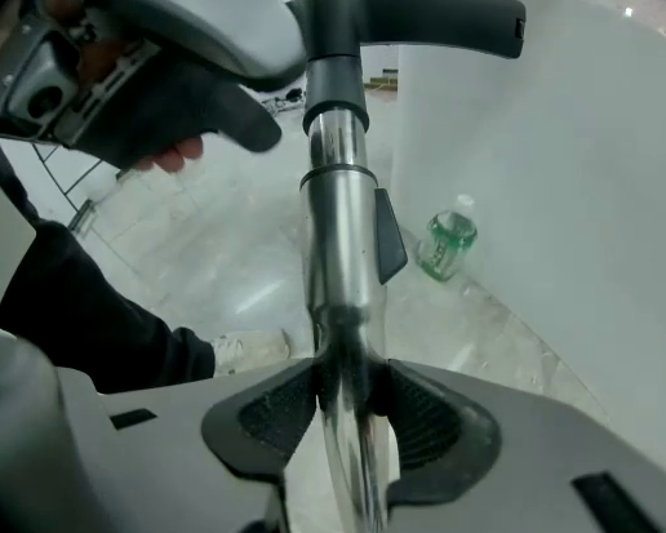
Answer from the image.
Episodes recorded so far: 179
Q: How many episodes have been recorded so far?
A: 179 episodes
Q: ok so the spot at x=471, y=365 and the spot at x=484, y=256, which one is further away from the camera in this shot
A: The spot at x=484, y=256.
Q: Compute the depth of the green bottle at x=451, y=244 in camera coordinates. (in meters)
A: 0.345 m.
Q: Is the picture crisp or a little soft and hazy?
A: A little soft and hazy
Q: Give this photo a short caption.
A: Gripper view over a pale floor
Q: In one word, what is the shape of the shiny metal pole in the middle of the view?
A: Cylindrical
